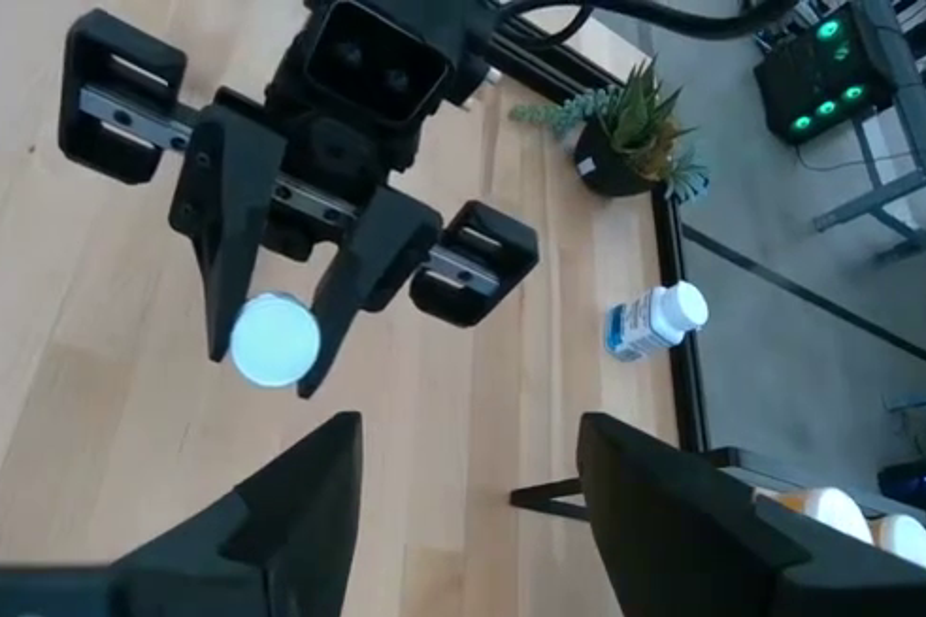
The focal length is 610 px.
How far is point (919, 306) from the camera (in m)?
3.412
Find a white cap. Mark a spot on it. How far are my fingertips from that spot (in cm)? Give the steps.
Where the fingertips would meet: pixel (471, 441), depth ≈ 10.9 cm
White cap: pixel (278, 333), depth ≈ 18.1 cm
Ahead = object depth − fingertip depth = 18.1 − 10.9 = 7.2 cm
Right of the fingertips ≈ -5.0 cm
Down from the fingertips ≈ -2.0 cm
Total distance = √(ahead² + right² + down²) = √(7.2² + (-5.0)² + (-2.0)²) = 9.0 cm
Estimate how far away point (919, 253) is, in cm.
363.3
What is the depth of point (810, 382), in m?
2.518
